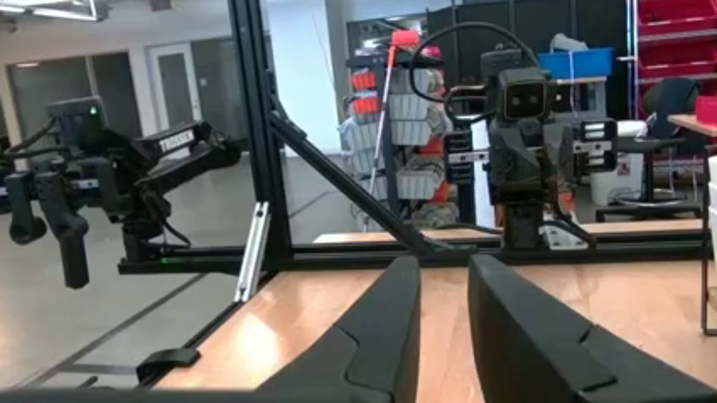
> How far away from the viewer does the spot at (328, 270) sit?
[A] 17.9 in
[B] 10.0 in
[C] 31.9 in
C
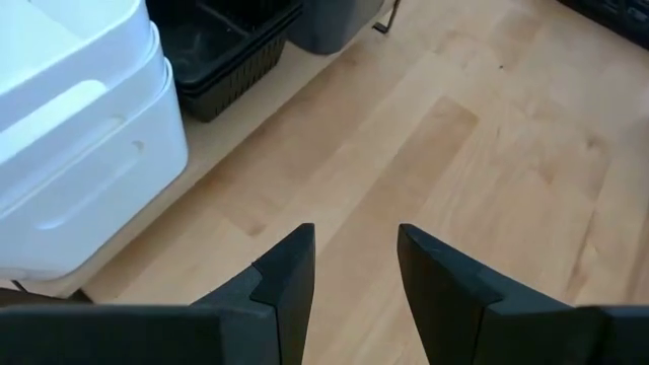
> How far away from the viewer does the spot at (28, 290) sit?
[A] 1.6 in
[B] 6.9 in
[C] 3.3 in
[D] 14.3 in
B
